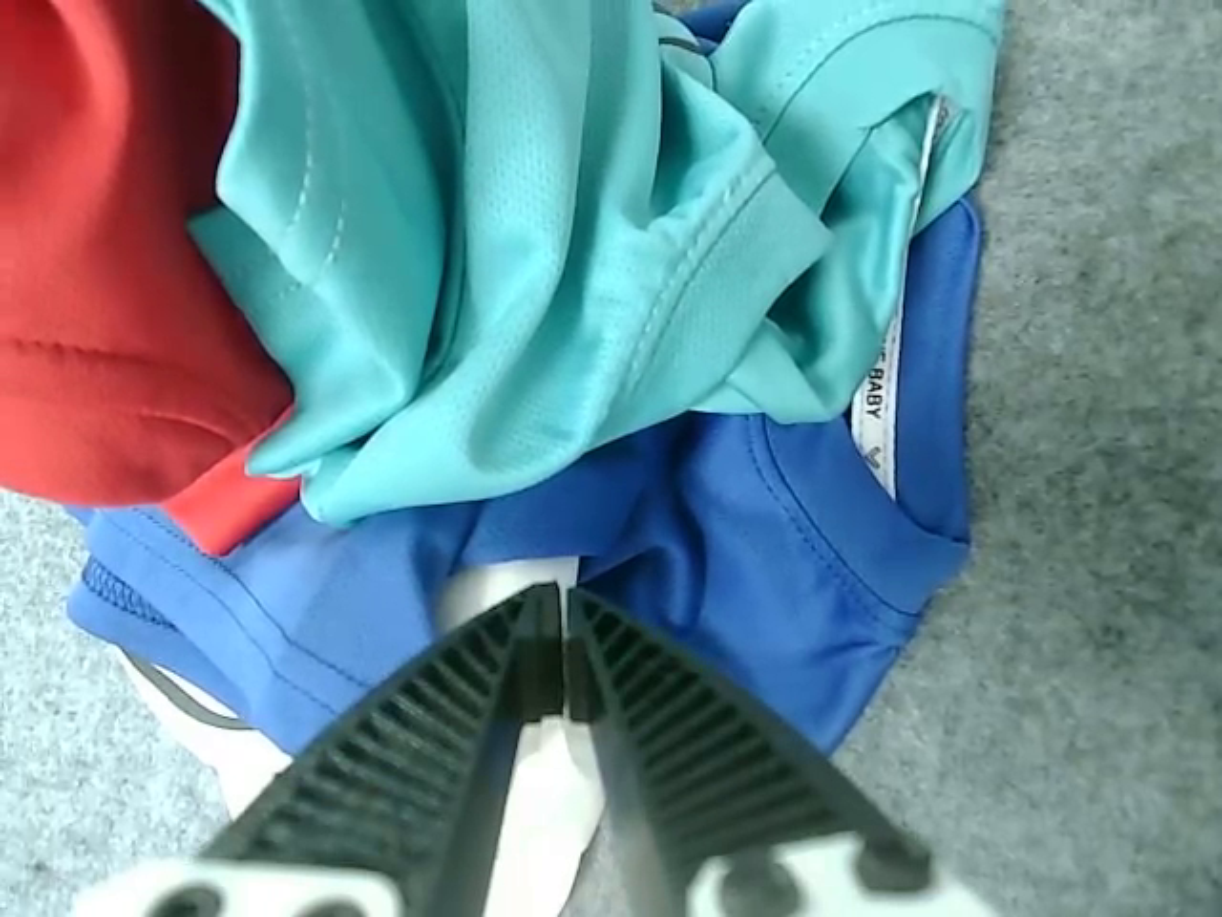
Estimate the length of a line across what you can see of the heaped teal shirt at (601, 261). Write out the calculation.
Physical size ≈ 14.1 cm
Edge pixels: (210, 261), (904, 261)
Apparent size = 904 - 210 = 694 px
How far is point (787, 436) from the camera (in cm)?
21.6
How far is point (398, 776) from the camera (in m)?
0.091
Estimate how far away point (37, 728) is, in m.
0.289
